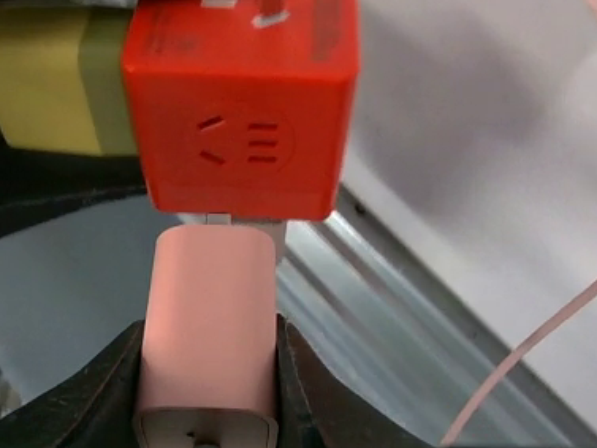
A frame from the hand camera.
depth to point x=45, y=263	53.8 cm
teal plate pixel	no teal plate in this image
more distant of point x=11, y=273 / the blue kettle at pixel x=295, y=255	not in frame
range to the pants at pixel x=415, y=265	no pants in this image
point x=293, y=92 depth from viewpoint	15.4 cm
